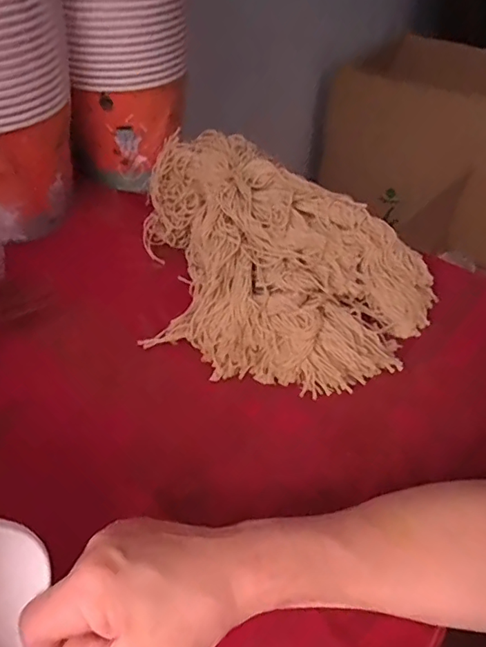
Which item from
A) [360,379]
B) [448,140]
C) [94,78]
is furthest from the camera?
[448,140]

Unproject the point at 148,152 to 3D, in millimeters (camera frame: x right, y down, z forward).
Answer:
(-117, -211, 624)

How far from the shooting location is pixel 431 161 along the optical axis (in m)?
1.33

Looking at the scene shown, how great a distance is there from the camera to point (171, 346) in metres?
0.46

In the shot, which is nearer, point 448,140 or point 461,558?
point 461,558

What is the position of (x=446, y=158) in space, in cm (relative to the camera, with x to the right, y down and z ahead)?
(50.6, -41.2, 125.6)

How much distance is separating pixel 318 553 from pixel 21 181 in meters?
0.45

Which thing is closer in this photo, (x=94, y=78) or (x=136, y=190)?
(x=94, y=78)

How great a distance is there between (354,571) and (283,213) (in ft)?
1.08

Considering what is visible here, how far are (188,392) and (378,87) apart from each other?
1.15 meters

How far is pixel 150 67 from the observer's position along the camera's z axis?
555mm

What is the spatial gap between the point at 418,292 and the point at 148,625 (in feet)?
1.24

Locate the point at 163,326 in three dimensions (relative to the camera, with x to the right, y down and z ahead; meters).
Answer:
(-0.074, 0.003, 0.473)

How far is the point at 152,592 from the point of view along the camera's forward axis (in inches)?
9.45

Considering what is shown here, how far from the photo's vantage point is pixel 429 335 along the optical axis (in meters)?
0.48

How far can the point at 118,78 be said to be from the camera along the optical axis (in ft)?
1.82

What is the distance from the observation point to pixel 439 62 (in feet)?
3.37

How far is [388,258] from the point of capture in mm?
499

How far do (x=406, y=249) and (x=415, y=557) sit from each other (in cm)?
31.1

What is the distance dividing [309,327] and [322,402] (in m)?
0.07

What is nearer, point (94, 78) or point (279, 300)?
point (279, 300)

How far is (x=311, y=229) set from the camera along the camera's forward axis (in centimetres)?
49.2

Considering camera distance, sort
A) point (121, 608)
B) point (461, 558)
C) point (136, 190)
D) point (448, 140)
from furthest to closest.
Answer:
point (448, 140) → point (136, 190) → point (461, 558) → point (121, 608)
